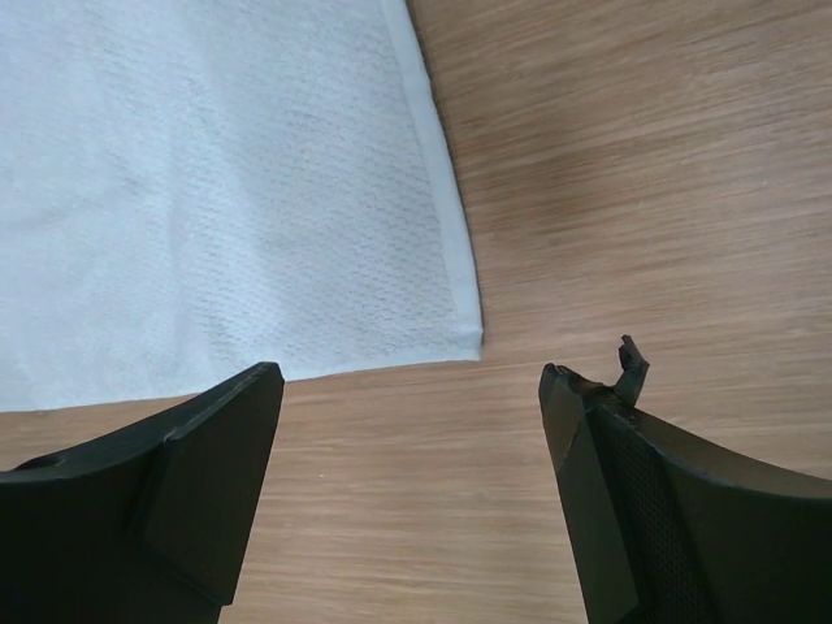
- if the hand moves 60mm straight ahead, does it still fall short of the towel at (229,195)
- yep
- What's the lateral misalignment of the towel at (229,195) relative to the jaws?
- left 9.0cm
